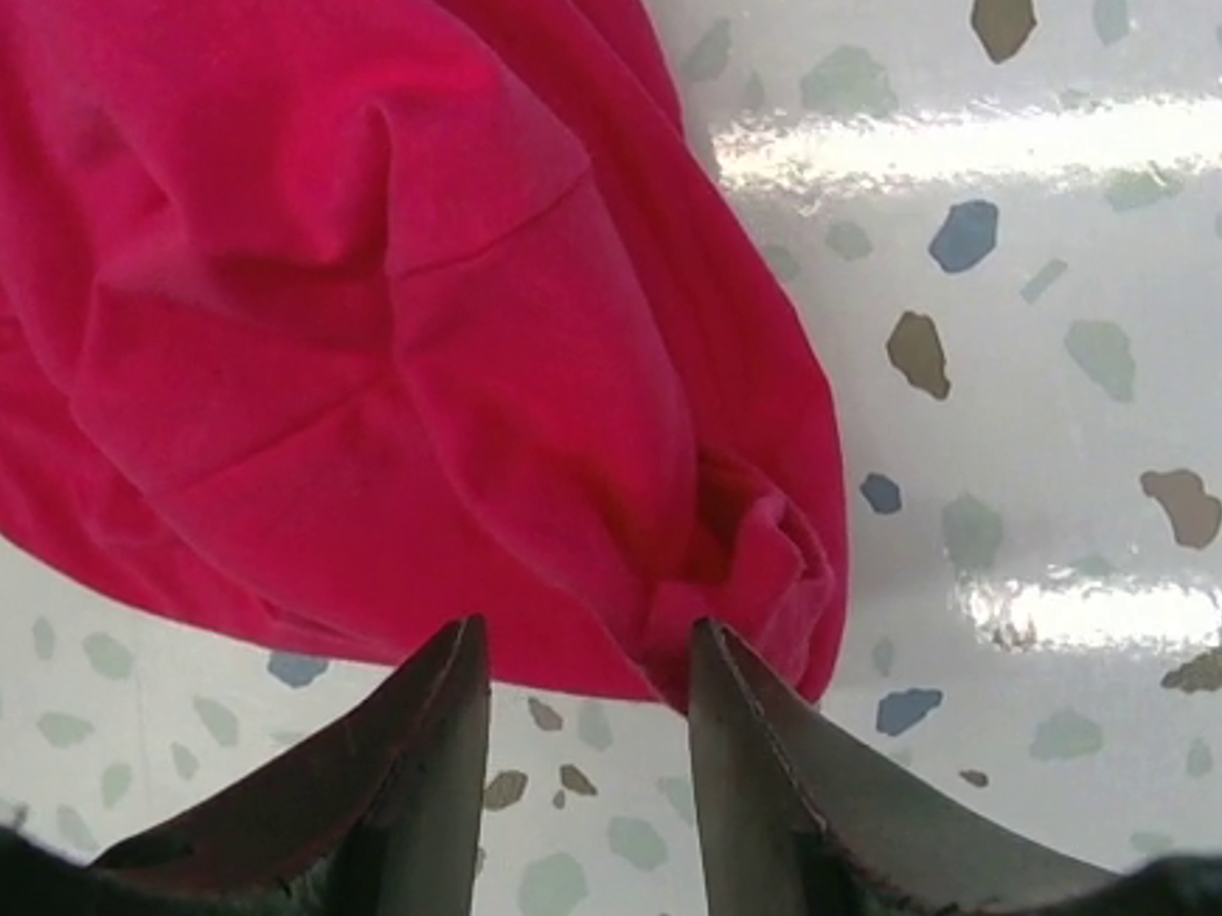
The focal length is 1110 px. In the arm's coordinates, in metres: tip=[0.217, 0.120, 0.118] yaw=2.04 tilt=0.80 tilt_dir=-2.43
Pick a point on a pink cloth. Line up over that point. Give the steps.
Pink cloth: at (231, 214)
Where the gripper would land: (628, 610)
Gap right in the image: about -0.065 m
Gap up in the image: about 0.063 m
Image right, in the arm's axes = (cos(yaw), sin(yaw)) = (cos(2.04), sin(2.04)) = (-0.452, 0.892)
Image up, in the arm's axes = (-sin(yaw), cos(yaw)) = (-0.892, -0.452)
Move = gap right * image right + gap up * image up = -0.065 * (-0.452, 0.892) + 0.063 * (-0.892, -0.452) = (-0.027, -0.086) m
New position = tip + move = (0.217, 0.120) + (-0.027, -0.086) = (0.190, 0.034) m
Distance to move = sqrt((-0.027)^2 + (-0.086)^2) = 0.090 m
Lined up already (within 0.02 m)? 0.090 >= 0.02, so no
